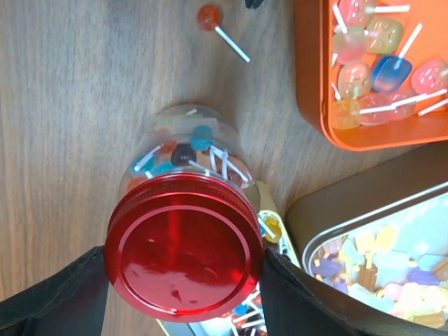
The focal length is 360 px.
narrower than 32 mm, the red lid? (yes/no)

no

